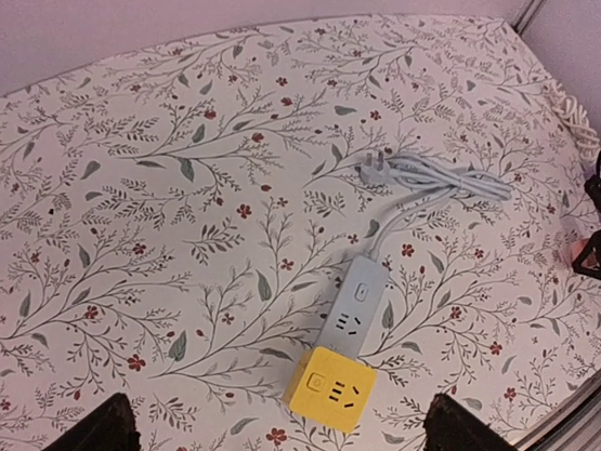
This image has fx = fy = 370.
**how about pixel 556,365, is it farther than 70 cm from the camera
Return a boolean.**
False

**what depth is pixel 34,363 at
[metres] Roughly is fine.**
Roughly 0.32 m.

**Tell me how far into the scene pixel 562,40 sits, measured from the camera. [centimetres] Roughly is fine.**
The depth is 63 cm.

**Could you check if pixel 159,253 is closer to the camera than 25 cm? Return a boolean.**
False

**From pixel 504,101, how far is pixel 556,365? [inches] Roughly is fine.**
My estimate is 17 in.

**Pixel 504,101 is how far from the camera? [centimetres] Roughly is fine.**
57 cm.

